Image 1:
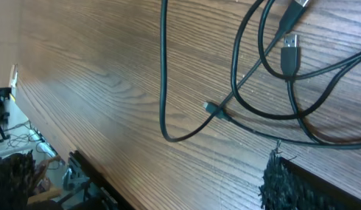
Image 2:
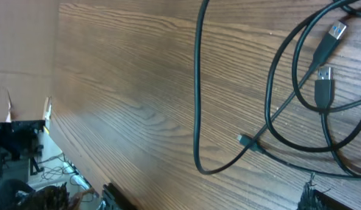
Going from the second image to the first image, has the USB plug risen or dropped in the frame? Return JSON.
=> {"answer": "risen"}
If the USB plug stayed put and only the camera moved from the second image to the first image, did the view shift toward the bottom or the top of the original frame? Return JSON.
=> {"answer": "the bottom"}
